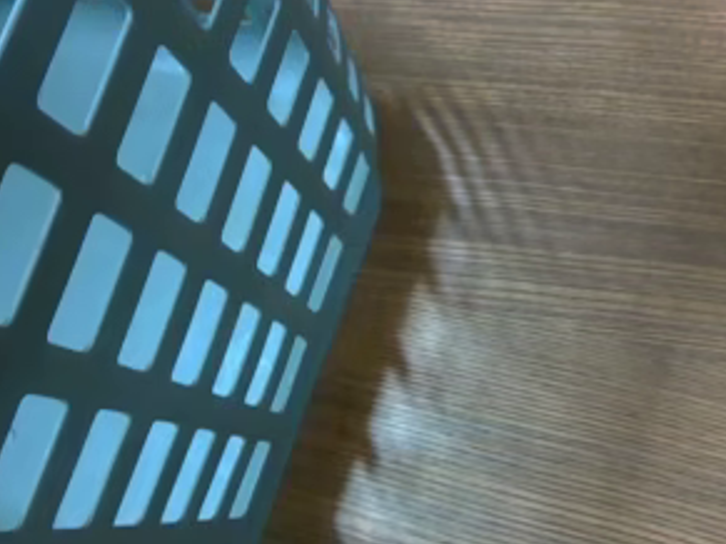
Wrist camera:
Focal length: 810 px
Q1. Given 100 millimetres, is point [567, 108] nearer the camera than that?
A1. No

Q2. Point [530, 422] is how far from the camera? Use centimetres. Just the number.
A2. 29.4

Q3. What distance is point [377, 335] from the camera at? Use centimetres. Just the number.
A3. 32.8

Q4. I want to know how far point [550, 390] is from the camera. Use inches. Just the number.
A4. 11.6

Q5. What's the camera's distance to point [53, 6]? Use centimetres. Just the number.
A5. 15.4

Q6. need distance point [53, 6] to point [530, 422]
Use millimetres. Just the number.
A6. 208

